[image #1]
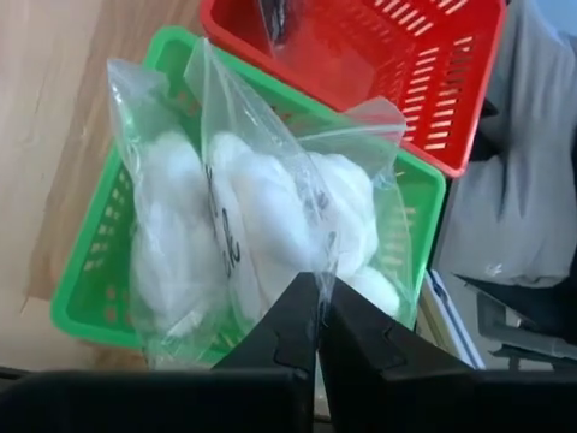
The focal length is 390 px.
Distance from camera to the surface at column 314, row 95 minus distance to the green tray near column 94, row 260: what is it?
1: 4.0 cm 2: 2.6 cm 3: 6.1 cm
1
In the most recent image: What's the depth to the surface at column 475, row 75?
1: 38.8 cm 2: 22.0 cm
2
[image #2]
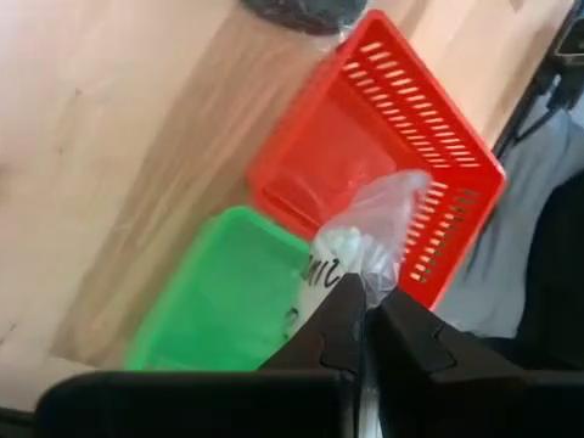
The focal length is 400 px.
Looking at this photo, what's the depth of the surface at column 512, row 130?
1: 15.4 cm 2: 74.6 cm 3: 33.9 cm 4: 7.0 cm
3
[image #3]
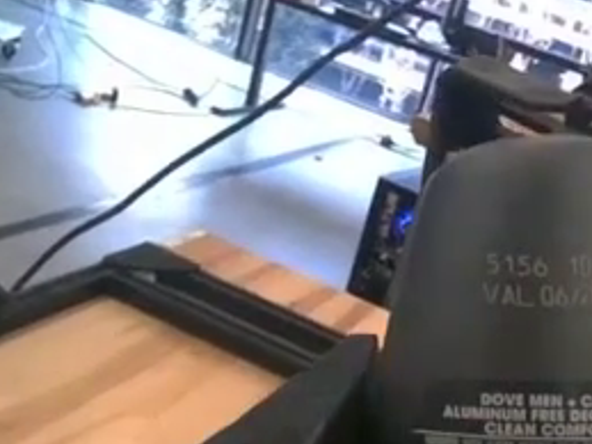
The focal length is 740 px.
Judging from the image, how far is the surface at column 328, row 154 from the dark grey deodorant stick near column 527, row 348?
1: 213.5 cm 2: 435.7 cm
2
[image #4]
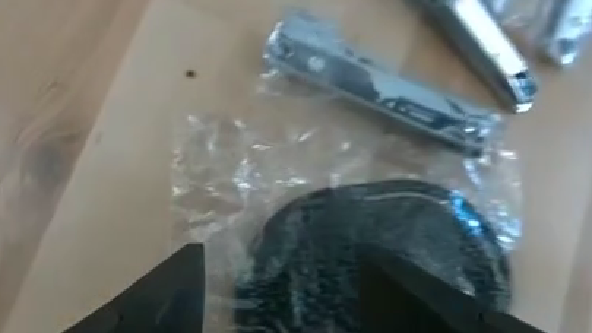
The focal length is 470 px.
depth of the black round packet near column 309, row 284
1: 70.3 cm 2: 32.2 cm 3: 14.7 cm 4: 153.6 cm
3
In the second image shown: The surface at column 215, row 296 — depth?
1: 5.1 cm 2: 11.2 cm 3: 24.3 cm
3
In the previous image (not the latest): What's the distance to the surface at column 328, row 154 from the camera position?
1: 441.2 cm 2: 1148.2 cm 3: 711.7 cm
1
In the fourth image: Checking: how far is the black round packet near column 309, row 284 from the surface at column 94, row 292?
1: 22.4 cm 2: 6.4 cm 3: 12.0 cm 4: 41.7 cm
2
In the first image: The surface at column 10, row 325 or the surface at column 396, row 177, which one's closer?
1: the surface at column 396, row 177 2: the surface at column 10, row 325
2
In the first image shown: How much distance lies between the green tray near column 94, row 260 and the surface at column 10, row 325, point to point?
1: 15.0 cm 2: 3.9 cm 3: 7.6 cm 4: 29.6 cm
3
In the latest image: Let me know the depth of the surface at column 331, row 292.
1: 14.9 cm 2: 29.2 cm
1
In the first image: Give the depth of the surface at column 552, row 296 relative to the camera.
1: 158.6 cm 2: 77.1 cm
2
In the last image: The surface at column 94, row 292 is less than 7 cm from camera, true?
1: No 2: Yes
1
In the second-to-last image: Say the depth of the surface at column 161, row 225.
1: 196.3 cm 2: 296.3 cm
2
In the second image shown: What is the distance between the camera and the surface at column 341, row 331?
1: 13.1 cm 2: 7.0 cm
2
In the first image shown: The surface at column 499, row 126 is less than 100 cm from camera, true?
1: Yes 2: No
1
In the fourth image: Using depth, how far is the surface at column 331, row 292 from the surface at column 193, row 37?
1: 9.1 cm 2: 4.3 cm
1
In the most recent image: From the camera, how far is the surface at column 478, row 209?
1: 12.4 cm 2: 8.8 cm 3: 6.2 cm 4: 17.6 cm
4
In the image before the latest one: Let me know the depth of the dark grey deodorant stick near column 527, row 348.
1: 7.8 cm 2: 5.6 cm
1
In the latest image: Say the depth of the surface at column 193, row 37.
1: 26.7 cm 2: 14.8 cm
2
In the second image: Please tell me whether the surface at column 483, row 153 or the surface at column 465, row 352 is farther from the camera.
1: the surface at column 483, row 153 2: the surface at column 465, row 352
1
